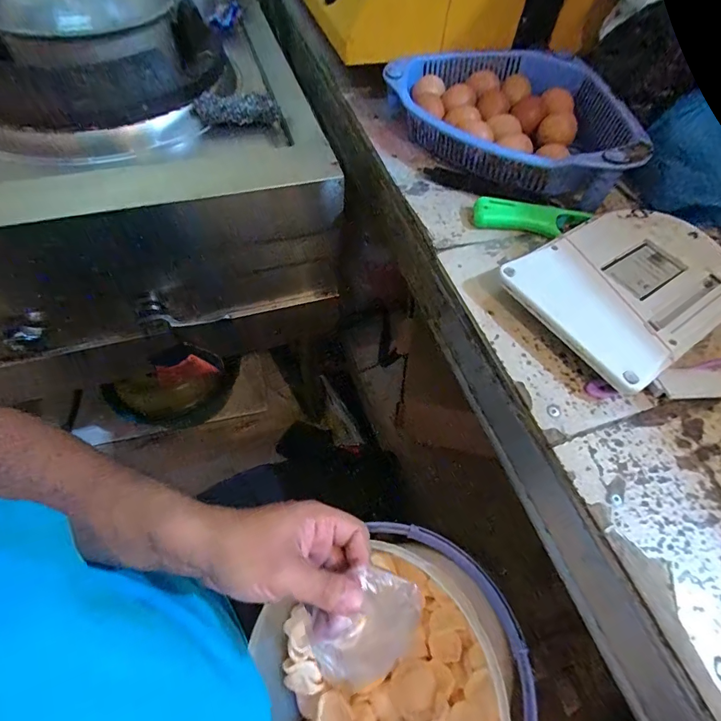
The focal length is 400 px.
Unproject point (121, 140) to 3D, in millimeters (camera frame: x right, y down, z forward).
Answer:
(-305, -282, 517)

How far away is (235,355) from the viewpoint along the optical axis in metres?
0.750

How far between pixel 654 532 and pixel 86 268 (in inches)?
24.26

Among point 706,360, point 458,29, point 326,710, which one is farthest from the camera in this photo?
point 458,29

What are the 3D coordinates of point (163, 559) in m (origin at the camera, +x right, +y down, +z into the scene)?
(-0.140, 0.140, 0.286)

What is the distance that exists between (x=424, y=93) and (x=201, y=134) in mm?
319

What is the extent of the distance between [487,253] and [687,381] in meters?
0.206

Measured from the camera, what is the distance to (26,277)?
46.6 centimetres

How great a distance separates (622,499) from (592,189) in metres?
0.323

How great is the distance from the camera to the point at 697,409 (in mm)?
329

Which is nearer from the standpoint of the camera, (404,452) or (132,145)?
(132,145)

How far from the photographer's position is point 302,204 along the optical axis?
0.510 meters

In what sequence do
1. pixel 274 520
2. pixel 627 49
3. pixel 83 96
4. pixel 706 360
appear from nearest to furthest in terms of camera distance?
pixel 274 520 < pixel 706 360 < pixel 627 49 < pixel 83 96

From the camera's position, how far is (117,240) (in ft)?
1.528

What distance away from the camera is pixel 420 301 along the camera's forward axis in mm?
453

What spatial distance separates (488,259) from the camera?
1.347 ft

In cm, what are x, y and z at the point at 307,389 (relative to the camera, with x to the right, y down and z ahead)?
(-14.6, 8.0, 111.5)

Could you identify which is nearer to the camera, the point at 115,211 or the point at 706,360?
the point at 706,360

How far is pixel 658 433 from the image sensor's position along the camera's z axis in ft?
1.039

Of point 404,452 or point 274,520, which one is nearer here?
point 274,520

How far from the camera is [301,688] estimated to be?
1.360ft

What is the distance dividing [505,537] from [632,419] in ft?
1.376

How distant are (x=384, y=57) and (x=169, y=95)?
12.53 inches
